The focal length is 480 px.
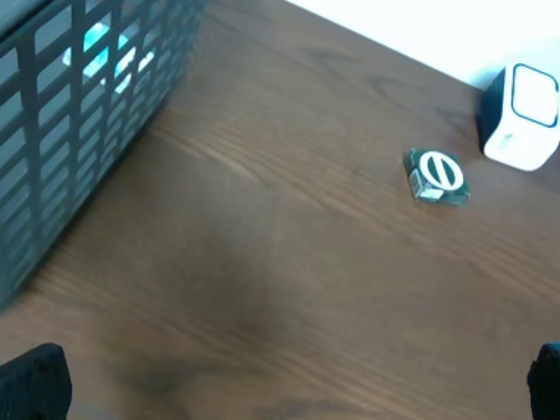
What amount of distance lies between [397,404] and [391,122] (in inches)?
13.76

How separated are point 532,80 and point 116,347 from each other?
58.9 cm

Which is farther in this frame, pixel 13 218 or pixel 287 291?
pixel 287 291

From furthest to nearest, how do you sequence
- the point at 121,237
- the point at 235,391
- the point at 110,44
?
1. the point at 121,237
2. the point at 235,391
3. the point at 110,44

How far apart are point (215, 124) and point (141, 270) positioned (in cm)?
19.1

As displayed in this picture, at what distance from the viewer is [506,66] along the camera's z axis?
2.040ft

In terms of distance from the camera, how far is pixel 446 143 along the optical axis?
2.029 feet

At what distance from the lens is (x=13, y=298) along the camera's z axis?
0.36 m

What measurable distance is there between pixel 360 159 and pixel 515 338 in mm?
251

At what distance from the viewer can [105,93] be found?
30.4 centimetres

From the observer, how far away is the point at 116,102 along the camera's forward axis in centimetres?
33.4

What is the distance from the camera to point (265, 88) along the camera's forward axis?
1.883 feet

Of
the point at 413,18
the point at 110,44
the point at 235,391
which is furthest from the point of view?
the point at 413,18

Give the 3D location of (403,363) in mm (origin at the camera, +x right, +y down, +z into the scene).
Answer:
(111, 138, 425)

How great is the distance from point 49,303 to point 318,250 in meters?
0.24

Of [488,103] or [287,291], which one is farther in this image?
[488,103]

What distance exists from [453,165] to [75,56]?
0.44 meters

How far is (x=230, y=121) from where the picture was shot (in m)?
0.53

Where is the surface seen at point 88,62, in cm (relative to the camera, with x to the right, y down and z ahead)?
(-10.3, -8.0, 25.9)

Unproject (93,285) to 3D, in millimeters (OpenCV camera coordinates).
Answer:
(-148, 60, 386)

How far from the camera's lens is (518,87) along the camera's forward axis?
604 millimetres

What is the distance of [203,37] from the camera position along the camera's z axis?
59.6 centimetres

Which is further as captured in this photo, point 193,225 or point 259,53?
point 259,53
